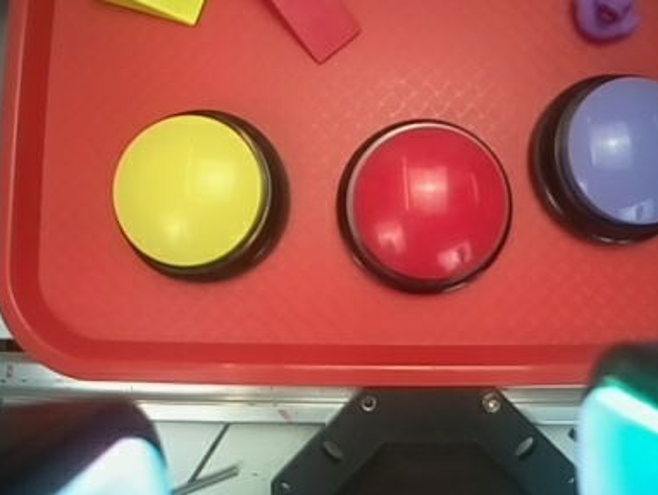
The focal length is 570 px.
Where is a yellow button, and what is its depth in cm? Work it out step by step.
Pixel: (190, 190)
Opposite edges: (114, 209), (263, 172)
Span in pixels = sqrt((263 - 114)^2 + (209 - 172)^2) = 154 px
True span: about 7.1 cm
Distance = focal length * true span / span in pixels = 570 * 7.1 / 154 = 26.3 cm
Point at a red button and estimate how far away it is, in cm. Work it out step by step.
Pixel: (424, 202)
Opposite edges: (427, 123), (427, 292)
Span in pixels = 292 - 123 = 169 px
True span: about 8.0 cm
Distance = focal length * true span / span in pixels = 570 * 8.0 / 169 = 27.0 cm
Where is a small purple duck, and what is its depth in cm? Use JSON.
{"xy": [608, 11], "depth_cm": 28.6}
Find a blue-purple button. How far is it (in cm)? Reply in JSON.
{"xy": [627, 149], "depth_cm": 25.8}
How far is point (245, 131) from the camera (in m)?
0.271
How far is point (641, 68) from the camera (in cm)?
30.0
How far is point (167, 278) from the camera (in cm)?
28.8
